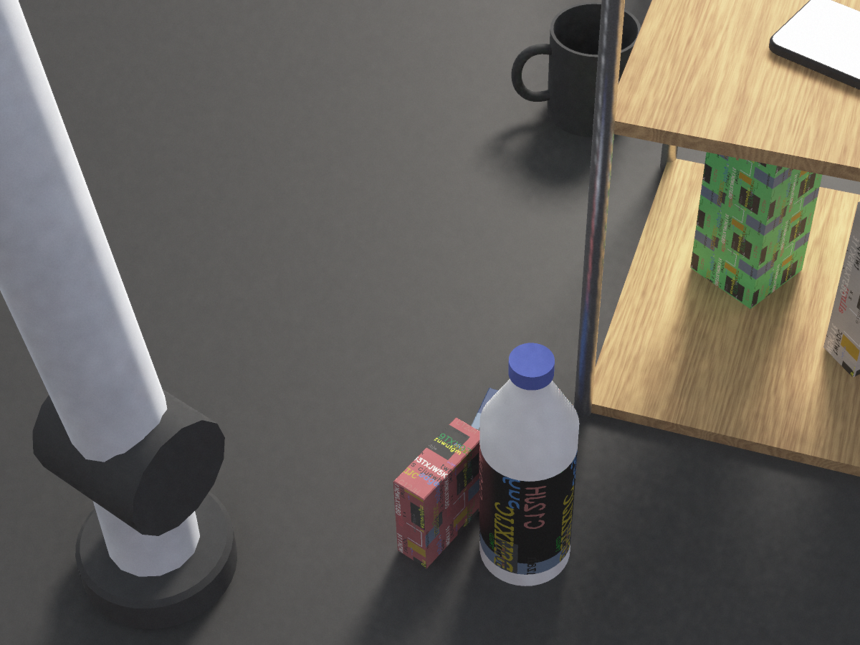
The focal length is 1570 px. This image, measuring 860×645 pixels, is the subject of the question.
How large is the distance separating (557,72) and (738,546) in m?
0.508

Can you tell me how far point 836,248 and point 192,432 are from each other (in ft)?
2.061

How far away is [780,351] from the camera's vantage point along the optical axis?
1.292 m

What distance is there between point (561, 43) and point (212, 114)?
13.63 inches

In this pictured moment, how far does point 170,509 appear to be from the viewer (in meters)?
1.058

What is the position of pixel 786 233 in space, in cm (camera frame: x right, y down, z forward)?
(29.3, -7.3, 128.9)

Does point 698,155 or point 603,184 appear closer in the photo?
point 603,184

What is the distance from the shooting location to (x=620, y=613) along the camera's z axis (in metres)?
1.138

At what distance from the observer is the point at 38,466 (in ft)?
4.077

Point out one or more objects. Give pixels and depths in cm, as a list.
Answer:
- box [438,493]: 112.1 cm

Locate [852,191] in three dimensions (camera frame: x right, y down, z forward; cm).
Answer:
(38.7, -12.0, 143.8)

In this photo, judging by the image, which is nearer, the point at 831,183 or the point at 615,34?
the point at 615,34

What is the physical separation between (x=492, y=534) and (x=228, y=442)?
24.9 cm

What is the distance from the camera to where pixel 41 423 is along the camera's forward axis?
1.051m

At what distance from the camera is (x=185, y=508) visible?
1073 millimetres

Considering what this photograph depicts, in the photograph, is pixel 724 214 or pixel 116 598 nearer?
pixel 116 598

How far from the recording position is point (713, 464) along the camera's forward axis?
122.9 centimetres

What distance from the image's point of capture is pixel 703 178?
1.283 metres
